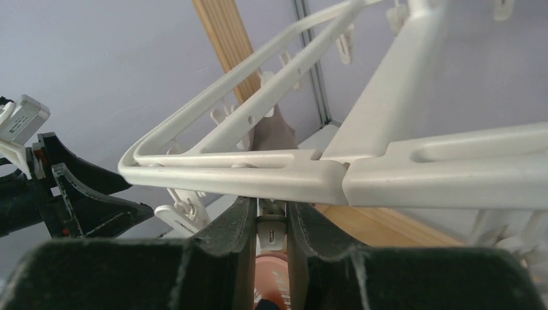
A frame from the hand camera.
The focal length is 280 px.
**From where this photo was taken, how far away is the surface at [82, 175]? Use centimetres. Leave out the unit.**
36.6

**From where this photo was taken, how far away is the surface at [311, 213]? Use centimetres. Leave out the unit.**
9.9

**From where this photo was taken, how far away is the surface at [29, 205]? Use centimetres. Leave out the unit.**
28.6

